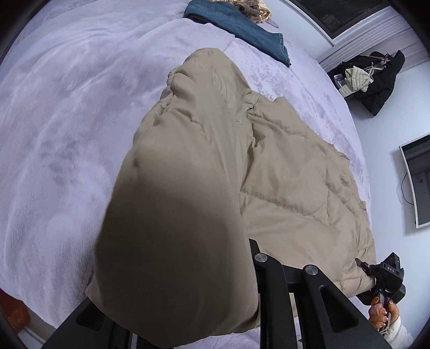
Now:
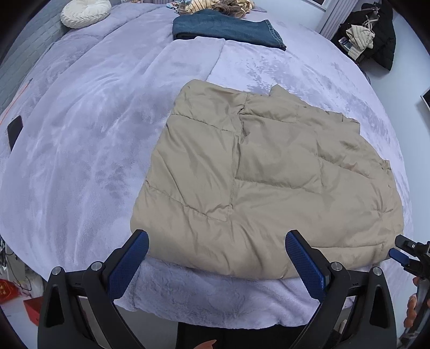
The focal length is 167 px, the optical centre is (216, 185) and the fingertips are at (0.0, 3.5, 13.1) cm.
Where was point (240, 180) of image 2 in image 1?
[246, 194]
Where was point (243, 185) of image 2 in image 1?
[250, 201]
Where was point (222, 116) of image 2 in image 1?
[239, 106]
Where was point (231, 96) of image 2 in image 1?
[244, 90]
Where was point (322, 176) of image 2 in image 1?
[328, 206]
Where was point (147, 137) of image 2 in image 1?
[120, 110]
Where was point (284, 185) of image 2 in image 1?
[296, 210]
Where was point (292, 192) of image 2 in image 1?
[304, 219]
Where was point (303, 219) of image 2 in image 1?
[318, 252]
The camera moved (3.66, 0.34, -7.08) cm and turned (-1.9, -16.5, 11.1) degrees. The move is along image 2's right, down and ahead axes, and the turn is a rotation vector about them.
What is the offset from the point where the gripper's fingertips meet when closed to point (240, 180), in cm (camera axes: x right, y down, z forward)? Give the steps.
Same point in image 1: (246, 194)
Lens distortion: small
Corrected for the turn = (246, 194) rotated by (1.9, 16.5, -11.1) degrees = (300, 178)
Parallax in x = 300 - 240 = 60 px
Pixels from centre = 300 - 216 = 84 px
Depth = (focal length × move right - pixels from centre × move ahead) / parallax = (167 × 3.66 - 84 × (-7.08)) / 60 = (611.22 - (-594.72)) / 60 = 1205.94 / 60 = 20.1 cm
Right of the camera = (x - centre x) × depth / focal length = (240 - 216) × 20.1 / 167 = 2.9 cm
Down from the camera = (y - centre y) × depth / focal length = (180 - 185) × 20.1 / 167 = -0.6 cm
From the fingertips = (right, down, depth) - fingertips = (2.9, -0.6, 20.1) - (0.0, 3.5, 13.1) = (2.9, -4.1, 7.0) cm
Would the fingertips close on that exact spot? no
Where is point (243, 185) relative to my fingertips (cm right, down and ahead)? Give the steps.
Same point in image 1: (250, 201)
Lens distortion: small
Corrected for the turn = (250, 201) rotated by (1.9, 16.5, -11.1) degrees = (307, 184)
Parallax in x = 307 - 243 = 64 px
Pixels from centre = 307 - 216 = 91 px
Depth = (focal length × move right - pixels from centre × move ahead) / parallax = (167 × 3.66 - 91 × (-7.08)) / 64 = (611.22 - (-644.28)) / 64 = 1255.5 / 64 = 19.6 cm
Right of the camera = (x - centre x) × depth / focal length = (243 - 216) × 19.6 / 167 = 3.2 cm
Down from the camera = (y - centre y) × depth / focal length = (185 - 185) × 19.6 / 167 = 0.0 cm
From the fingertips = (right, down, depth) - fingertips = (3.2, 0.0, 19.6) - (0.0, 3.5, 13.1) = (3.2, -3.5, 6.5) cm
Would the fingertips close on that exact spot? no
